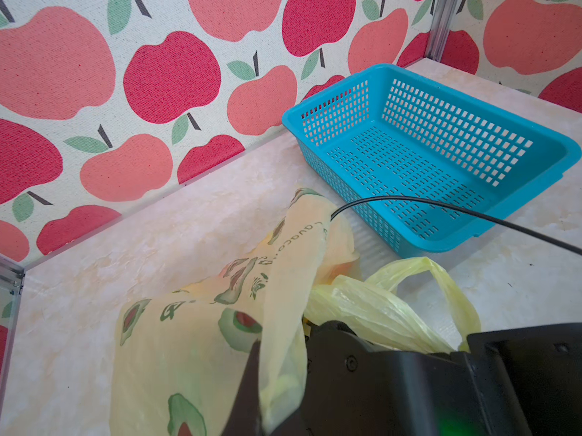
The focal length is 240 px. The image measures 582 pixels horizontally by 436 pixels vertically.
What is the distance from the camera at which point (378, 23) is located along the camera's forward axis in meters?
0.612

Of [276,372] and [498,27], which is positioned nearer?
[276,372]

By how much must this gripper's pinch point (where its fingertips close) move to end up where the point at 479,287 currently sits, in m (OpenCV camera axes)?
(0.261, 0.039, 0.266)

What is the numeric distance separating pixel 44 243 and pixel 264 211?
0.497 meters

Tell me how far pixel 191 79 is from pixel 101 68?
15.1 centimetres

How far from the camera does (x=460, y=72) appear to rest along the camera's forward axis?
0.646 metres

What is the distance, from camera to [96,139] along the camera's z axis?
0.429 metres

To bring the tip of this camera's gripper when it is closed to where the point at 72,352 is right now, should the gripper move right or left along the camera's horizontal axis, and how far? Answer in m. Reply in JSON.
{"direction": "left", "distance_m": 0.341}

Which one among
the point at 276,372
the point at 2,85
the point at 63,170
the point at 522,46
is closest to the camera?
the point at 276,372

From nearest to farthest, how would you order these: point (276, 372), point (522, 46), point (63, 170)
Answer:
1. point (276, 372)
2. point (63, 170)
3. point (522, 46)

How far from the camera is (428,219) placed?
1.391ft

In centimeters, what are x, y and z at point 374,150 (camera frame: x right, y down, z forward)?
(16.9, -13.3, 52.9)

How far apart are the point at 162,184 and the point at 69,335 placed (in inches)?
12.68

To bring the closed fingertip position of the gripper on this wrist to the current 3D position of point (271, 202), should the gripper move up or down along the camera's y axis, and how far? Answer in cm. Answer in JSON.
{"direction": "up", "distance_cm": 7.9}

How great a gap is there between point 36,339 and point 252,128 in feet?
1.870

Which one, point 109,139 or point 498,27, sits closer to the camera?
point 109,139

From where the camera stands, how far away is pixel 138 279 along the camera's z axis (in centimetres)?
42.1

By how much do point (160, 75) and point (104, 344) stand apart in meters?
0.446

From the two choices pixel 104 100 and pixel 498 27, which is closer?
pixel 104 100

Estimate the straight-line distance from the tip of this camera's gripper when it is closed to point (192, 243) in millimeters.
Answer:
400

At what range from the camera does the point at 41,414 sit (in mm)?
315

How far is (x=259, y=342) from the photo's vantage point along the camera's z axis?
90mm

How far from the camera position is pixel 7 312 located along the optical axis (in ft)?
1.459

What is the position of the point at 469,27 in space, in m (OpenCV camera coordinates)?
(0.443, -0.450, 0.661)

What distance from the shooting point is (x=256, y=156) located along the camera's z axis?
0.571 m

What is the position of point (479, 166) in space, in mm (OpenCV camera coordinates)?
(308, -81, 440)

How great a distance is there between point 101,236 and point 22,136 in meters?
0.212
